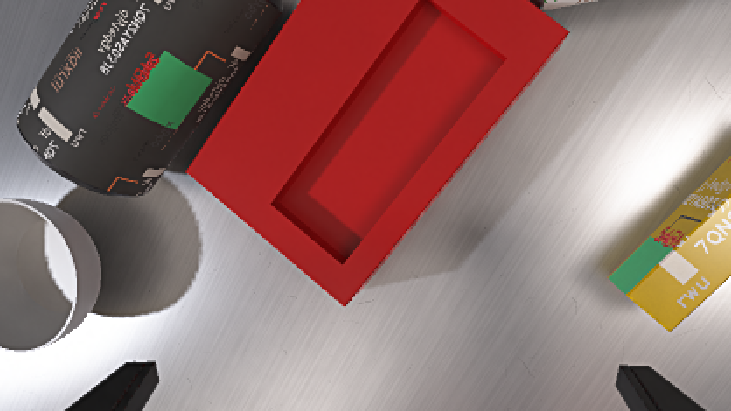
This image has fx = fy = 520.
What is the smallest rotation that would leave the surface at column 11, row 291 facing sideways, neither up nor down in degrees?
40 degrees
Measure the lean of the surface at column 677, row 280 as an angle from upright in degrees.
90 degrees
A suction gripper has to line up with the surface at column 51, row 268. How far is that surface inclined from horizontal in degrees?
0 degrees
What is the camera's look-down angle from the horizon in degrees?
76 degrees
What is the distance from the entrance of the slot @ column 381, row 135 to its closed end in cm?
1.1 centimeters
